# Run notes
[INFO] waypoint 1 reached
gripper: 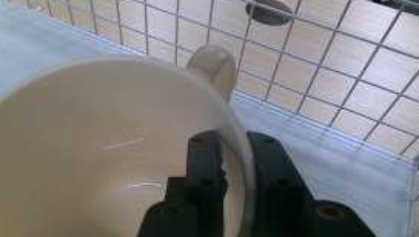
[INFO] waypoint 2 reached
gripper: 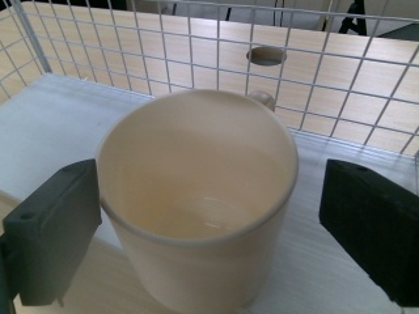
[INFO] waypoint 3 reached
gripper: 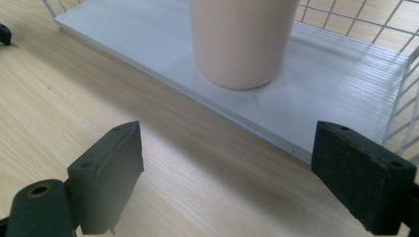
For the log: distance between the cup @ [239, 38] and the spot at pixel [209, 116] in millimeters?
74 mm
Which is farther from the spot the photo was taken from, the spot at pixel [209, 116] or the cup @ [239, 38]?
the spot at pixel [209, 116]
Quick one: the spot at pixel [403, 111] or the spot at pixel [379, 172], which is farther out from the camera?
the spot at pixel [403, 111]
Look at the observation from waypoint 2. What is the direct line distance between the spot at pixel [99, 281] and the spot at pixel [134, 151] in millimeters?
101 mm
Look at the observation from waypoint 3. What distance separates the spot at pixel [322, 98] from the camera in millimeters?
188 mm
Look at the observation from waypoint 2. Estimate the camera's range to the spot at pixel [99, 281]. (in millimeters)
182 mm
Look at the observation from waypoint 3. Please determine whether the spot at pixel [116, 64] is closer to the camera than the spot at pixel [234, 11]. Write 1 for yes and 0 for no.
0
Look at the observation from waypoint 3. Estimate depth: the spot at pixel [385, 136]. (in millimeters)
164 mm
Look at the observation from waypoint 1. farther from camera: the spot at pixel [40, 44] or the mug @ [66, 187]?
the spot at pixel [40, 44]
